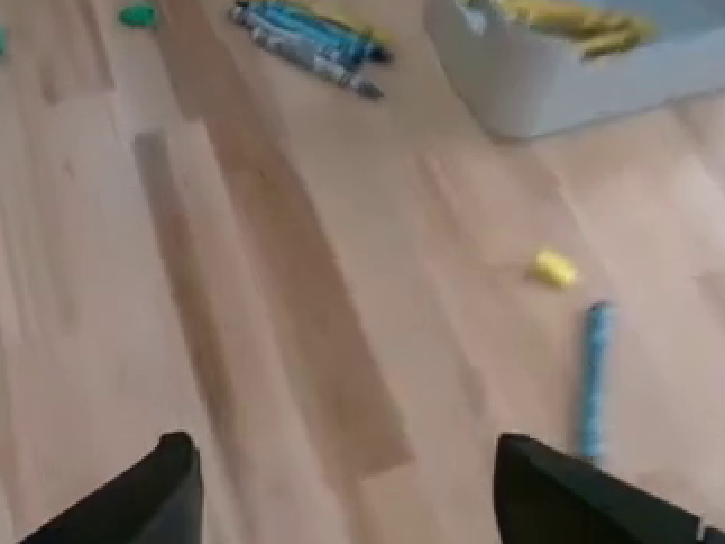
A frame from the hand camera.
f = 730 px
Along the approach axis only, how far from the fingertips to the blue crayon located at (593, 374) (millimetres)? 231 mm
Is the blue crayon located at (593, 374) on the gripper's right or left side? right
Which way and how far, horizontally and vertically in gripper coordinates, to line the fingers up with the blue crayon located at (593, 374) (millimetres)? right 136 mm and down 86 mm
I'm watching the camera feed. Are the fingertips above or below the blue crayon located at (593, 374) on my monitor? below
